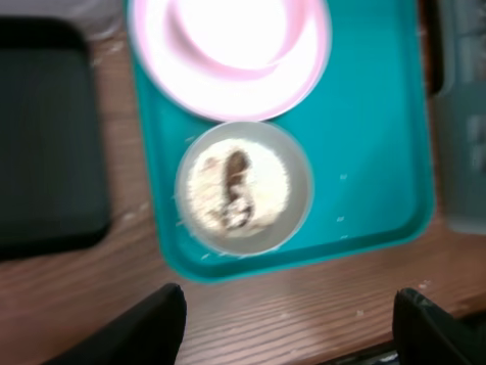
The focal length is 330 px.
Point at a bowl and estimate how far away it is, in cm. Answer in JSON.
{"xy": [261, 133], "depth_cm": 31.5}
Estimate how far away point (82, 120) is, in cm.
29.6
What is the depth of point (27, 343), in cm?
29.0
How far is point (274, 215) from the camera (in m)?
0.334
